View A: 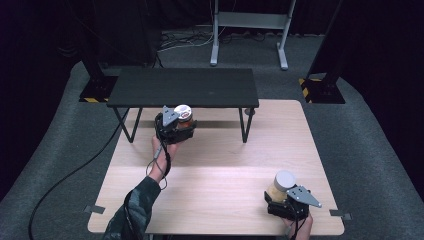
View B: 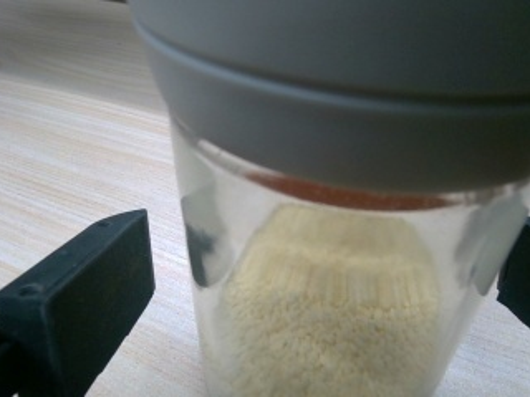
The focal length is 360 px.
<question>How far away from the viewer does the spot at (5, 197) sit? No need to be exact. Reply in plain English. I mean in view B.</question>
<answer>From the lens, the spot at (5, 197) is about 24cm away.</answer>
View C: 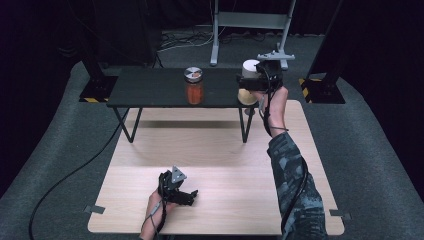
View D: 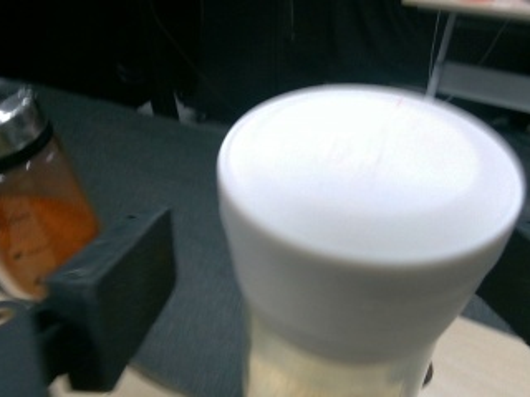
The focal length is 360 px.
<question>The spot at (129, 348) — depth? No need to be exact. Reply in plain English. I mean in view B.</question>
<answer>The camera depth at the spot at (129, 348) is 17cm.</answer>
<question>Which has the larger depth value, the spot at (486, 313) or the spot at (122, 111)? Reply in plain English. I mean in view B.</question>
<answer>Between the spot at (486, 313) and the spot at (122, 111), the more distant from the lens is the spot at (122, 111).</answer>
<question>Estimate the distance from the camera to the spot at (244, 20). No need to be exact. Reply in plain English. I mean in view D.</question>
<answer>In camera coordinates, the spot at (244, 20) has a depth of 154cm.</answer>
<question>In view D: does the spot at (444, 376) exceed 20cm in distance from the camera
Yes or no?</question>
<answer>Yes.</answer>
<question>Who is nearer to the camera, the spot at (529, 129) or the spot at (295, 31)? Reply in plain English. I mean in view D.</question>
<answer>Between the spot at (529, 129) and the spot at (295, 31), the lens is nearest to the spot at (295, 31).</answer>
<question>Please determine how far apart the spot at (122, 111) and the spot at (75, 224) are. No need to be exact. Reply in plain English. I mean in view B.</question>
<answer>Between the spot at (122, 111) and the spot at (75, 224), the distance is 12cm.</answer>
